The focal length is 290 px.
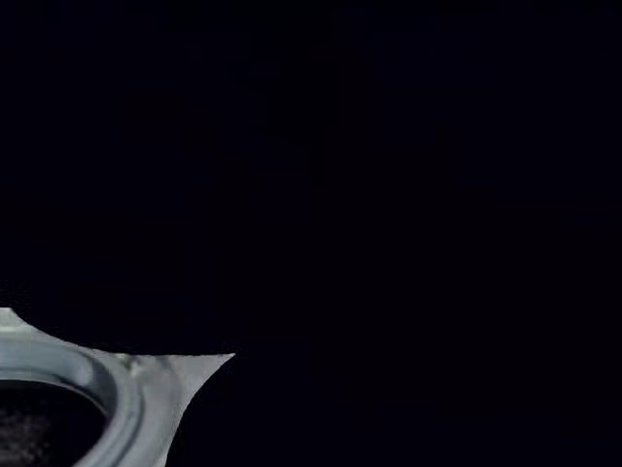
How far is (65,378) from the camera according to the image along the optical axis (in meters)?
0.397

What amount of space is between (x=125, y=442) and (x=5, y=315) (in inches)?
11.86

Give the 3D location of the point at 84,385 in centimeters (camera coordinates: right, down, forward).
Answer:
(-31.1, 18.9, 38.9)

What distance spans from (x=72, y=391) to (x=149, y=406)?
13.9 cm

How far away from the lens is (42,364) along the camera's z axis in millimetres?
401

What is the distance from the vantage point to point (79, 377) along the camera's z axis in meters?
0.394

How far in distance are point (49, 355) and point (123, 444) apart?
21.3 centimetres

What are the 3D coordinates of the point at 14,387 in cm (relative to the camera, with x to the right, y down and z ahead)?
(-40.5, 19.3, 38.5)

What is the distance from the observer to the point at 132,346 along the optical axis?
8.6 cm

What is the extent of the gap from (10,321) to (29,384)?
0.324ft

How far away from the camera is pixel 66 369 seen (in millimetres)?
400

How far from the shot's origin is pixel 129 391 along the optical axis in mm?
359

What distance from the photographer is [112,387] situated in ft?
1.207

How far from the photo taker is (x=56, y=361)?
0.404 m

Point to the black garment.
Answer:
(341, 196)
